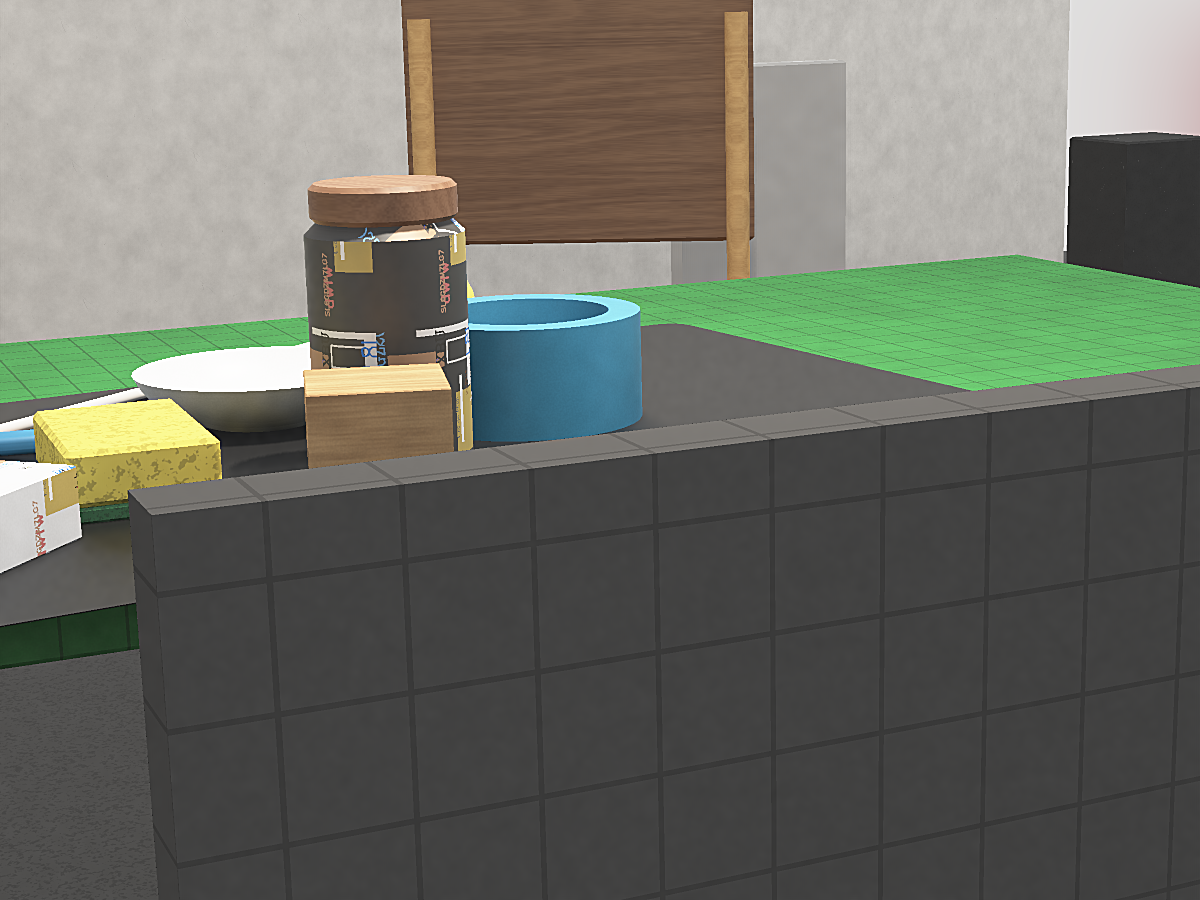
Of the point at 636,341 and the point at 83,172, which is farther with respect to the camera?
the point at 83,172

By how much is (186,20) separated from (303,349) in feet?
10.664

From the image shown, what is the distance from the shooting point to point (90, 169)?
13.043 feet

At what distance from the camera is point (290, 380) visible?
3.206 ft

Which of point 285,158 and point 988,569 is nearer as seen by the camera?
point 988,569

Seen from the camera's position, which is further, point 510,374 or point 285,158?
point 285,158

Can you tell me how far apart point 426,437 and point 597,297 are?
240 millimetres

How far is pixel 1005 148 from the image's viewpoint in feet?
19.036

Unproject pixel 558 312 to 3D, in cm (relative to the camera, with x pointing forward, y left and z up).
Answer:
(95.9, 1.9, 6.4)

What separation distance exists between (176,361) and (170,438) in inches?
7.67

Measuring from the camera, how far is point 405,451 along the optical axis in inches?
28.96

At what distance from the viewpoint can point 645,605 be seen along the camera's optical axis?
38.4cm

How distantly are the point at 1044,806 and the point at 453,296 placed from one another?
428 millimetres

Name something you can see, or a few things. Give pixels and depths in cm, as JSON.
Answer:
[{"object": "sponge", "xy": [125, 451], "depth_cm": 76.2}, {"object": "bowl", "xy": [233, 376], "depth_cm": 97.6}]

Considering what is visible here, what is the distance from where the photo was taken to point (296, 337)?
1166 mm

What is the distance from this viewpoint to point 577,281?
483.2 cm

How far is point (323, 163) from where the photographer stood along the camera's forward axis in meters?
4.322

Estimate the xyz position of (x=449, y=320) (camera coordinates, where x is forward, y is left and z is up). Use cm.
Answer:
(80.8, 5.9, 5.1)
